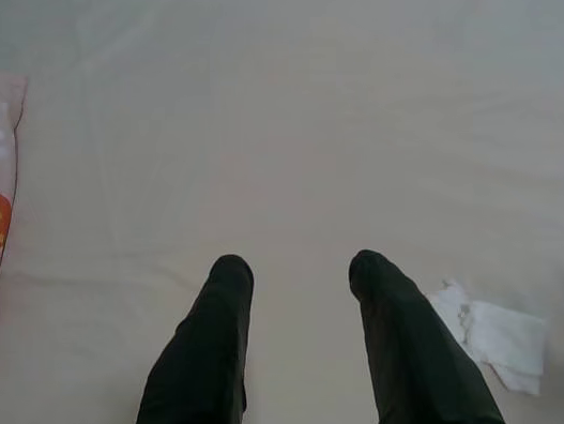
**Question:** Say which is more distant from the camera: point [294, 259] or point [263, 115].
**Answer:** point [263, 115]

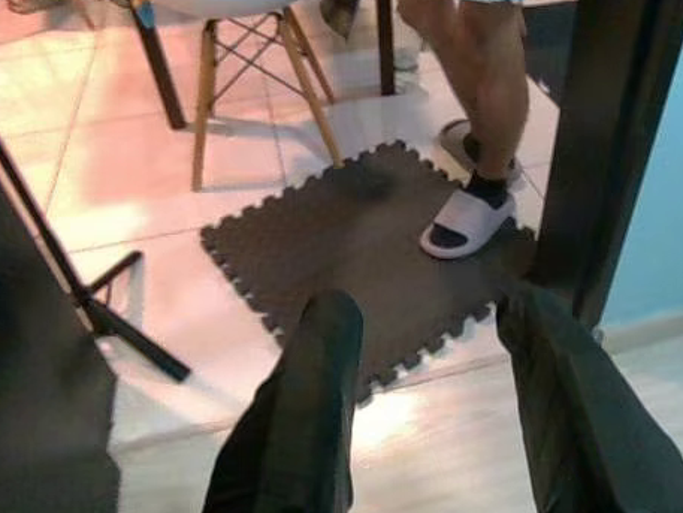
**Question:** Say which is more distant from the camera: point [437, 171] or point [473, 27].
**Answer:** point [437, 171]

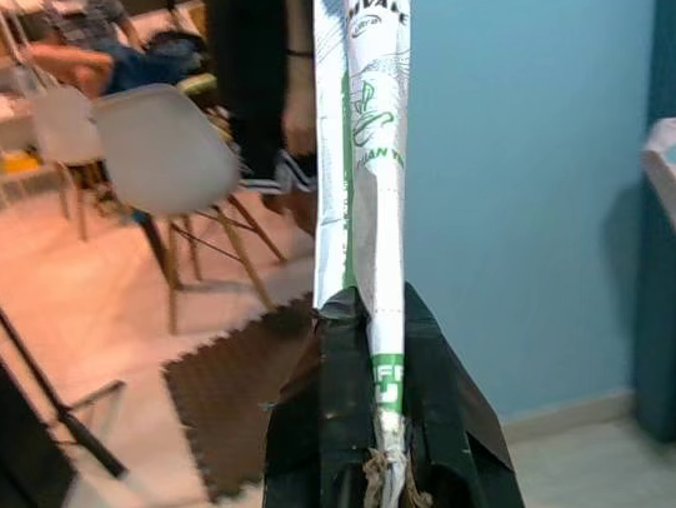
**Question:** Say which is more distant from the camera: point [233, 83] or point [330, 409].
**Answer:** point [233, 83]

